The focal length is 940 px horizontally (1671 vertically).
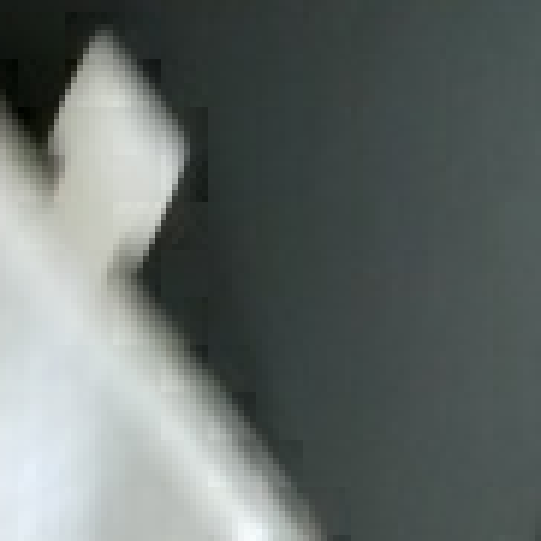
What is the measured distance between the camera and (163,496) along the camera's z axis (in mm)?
180

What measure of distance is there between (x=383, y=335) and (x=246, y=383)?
0.091 feet

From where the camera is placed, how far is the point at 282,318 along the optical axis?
184 millimetres

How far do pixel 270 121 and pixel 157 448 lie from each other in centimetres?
4.1

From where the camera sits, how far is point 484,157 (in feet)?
0.62

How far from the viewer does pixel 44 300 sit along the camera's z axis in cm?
17.2

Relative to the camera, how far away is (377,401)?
190 millimetres

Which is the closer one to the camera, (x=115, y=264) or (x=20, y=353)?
(x=115, y=264)

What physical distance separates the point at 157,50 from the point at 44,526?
0.181 ft

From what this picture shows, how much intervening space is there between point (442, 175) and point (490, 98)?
0.01m

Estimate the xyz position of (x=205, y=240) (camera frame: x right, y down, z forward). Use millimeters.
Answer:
(-12, -3, 179)

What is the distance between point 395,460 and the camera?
192 millimetres

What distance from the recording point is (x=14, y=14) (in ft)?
0.55

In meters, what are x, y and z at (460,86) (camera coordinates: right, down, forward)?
(0.036, -0.020, 0.187)

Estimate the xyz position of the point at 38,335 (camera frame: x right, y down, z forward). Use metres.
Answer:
(-0.043, 0.007, 0.172)

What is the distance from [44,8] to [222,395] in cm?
5.3

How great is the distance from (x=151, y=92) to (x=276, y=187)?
26 mm

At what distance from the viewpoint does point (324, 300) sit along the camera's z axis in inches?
7.29

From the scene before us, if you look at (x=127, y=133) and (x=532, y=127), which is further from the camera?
(x=532, y=127)

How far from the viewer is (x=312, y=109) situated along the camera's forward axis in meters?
0.18

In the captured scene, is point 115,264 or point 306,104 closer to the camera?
point 115,264
